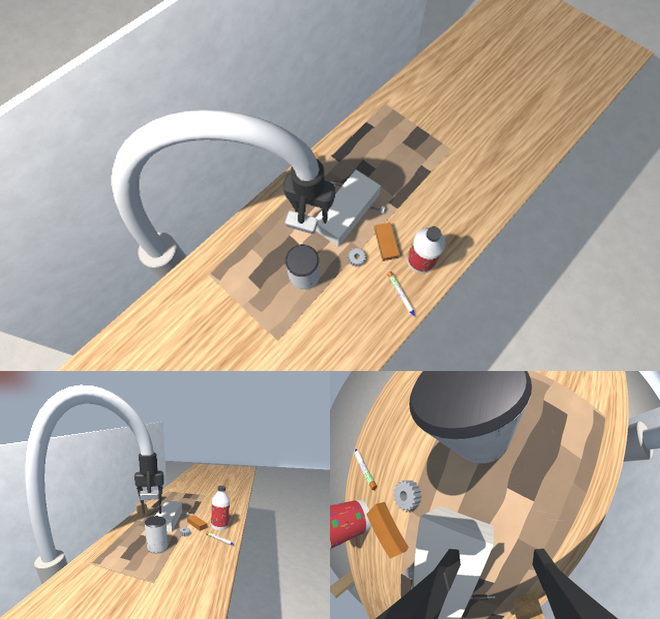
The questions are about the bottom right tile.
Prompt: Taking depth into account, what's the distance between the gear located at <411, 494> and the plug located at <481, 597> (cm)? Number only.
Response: 19.9

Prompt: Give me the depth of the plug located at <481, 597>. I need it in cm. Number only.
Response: 18.0

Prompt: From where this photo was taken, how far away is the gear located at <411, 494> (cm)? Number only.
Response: 15.0

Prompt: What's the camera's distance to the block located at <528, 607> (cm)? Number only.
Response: 15.9

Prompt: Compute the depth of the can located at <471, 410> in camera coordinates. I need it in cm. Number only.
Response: 5.3

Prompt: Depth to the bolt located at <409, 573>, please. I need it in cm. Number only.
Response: 16.9

